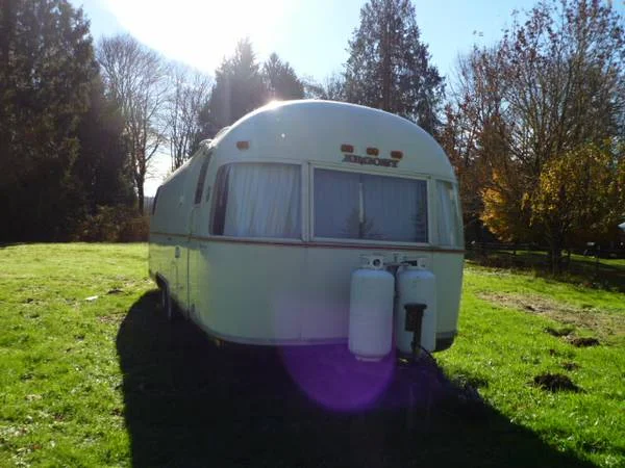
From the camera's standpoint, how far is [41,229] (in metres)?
30.9

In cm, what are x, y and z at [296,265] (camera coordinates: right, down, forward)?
(-14, 27, 474)

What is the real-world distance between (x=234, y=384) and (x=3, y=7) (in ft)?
98.1

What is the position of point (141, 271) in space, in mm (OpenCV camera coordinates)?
(-4781, 1061, 15359)

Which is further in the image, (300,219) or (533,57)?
(533,57)

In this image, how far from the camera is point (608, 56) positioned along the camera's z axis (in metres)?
19.3

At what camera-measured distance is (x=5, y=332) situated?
741cm

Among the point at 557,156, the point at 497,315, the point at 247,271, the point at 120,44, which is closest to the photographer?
the point at 247,271

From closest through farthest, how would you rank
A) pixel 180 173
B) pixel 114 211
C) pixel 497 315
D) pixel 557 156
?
pixel 180 173 → pixel 497 315 → pixel 557 156 → pixel 114 211

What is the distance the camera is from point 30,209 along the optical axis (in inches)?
1209

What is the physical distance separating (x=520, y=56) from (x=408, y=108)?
11901 mm

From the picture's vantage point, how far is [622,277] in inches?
798

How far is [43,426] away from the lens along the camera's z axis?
444cm

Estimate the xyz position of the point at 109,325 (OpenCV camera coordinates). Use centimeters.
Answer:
(-309, 139, 838)

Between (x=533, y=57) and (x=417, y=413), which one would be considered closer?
(x=417, y=413)

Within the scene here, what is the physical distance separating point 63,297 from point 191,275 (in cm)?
569

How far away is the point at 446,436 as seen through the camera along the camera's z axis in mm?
4477

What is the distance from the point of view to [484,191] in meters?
23.5

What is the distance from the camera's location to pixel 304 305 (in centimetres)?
480

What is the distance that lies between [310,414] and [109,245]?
24342 millimetres

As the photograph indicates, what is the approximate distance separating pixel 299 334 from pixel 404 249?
1.27 metres

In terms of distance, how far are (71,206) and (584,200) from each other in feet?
89.9

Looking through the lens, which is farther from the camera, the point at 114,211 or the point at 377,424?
the point at 114,211
